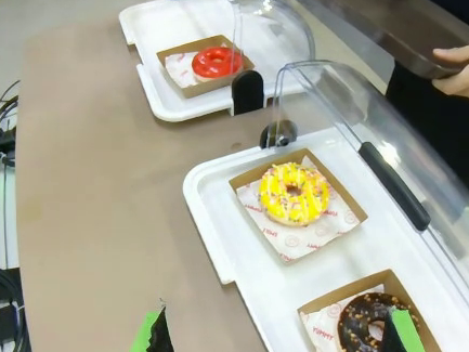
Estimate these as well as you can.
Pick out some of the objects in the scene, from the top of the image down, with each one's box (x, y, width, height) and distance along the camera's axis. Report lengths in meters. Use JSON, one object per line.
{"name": "cardboard box", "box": [157, 35, 98, 62], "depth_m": 0.709}
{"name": "red donut", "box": [192, 47, 51, 32], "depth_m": 0.667}
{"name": "cardboard box", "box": [230, 148, 137, 114], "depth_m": 0.511}
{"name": "yellow donut", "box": [259, 162, 70, 64], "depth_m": 0.507}

